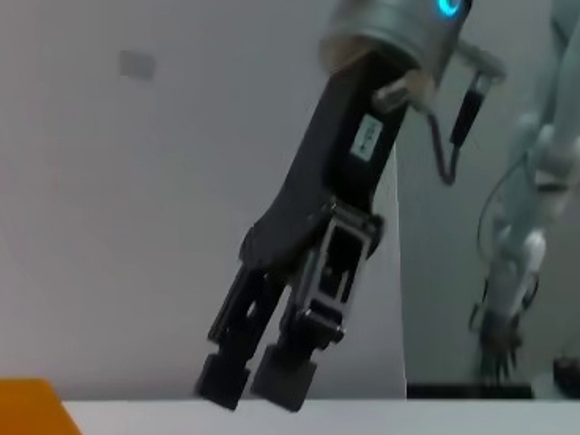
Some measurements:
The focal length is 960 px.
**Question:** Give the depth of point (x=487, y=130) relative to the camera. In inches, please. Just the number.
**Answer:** 88.2

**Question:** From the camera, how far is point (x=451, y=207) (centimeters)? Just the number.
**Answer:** 227.3

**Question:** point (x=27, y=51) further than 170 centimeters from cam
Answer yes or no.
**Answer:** No.

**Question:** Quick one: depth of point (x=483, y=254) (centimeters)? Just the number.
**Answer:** 221.8

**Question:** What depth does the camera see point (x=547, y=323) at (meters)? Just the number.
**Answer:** 2.142

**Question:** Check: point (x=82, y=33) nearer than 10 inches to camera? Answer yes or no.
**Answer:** No.

